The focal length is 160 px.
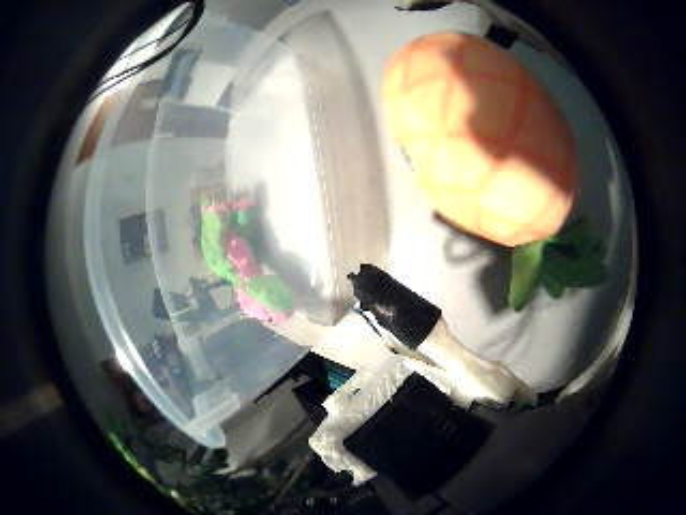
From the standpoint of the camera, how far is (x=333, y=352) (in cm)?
21.1

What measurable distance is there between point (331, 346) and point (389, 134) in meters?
0.25

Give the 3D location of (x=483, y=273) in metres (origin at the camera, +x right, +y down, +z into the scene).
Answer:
(0.105, 0.015, 0.092)

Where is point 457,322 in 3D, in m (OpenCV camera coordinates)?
(0.099, 0.058, 0.109)

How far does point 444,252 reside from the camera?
10.7 centimetres

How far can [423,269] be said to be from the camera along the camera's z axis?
120 mm

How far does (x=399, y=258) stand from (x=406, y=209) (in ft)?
0.13

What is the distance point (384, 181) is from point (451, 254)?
0.08 m

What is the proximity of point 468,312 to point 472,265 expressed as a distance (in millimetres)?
40

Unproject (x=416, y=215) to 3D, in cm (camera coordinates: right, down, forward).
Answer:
(5.9, -2.8, 11.4)

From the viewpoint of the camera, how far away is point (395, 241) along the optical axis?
12.8 cm

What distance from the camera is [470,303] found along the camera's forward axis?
101 mm

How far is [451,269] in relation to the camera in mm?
107

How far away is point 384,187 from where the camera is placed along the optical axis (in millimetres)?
123

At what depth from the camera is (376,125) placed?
11.2cm

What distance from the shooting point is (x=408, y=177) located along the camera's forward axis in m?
0.11
